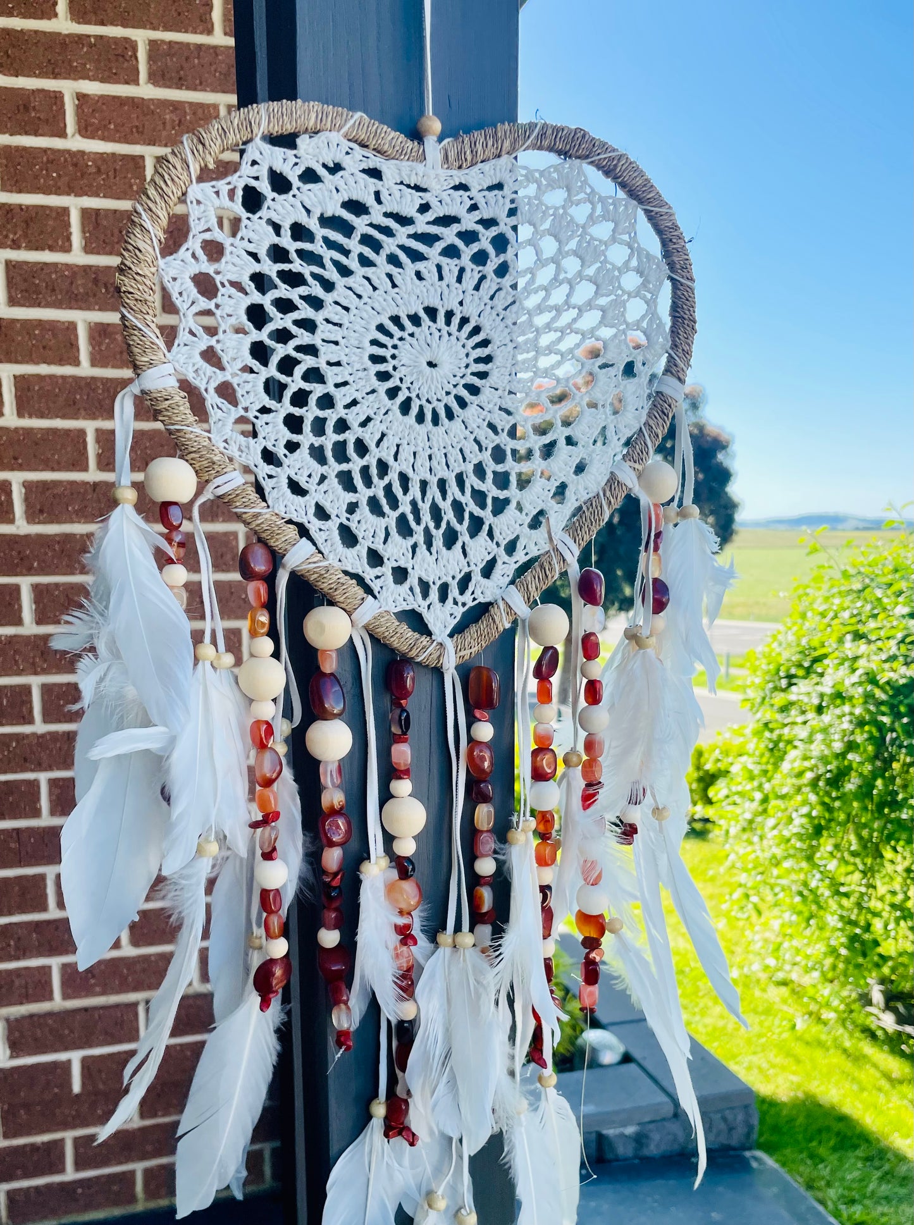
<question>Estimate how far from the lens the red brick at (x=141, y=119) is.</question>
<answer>136.7 centimeters.</answer>
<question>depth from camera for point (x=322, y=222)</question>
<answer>90.4 centimeters.</answer>
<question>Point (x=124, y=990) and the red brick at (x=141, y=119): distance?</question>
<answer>121.6 centimeters.</answer>
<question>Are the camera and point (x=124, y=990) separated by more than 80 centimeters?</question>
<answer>Yep.</answer>
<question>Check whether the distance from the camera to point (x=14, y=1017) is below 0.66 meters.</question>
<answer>Nope.</answer>
